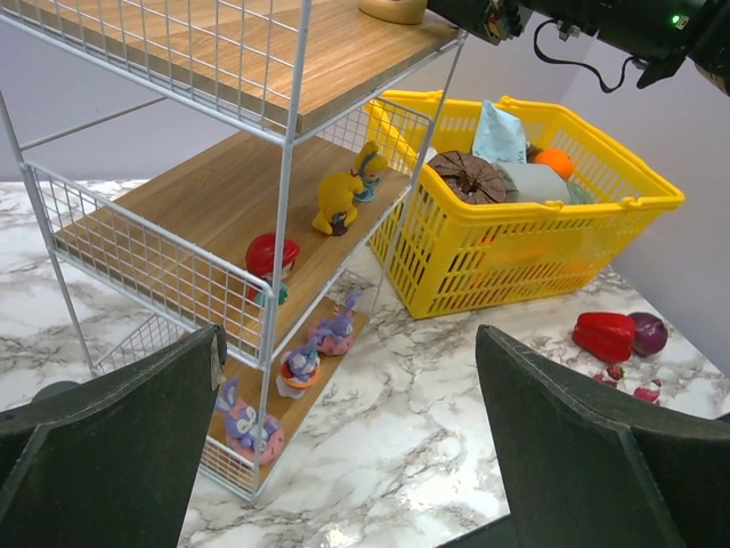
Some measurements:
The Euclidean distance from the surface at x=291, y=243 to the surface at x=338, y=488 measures 315 mm.
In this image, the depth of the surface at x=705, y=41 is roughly 283 mm.
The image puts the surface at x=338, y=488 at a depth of 491 mm.
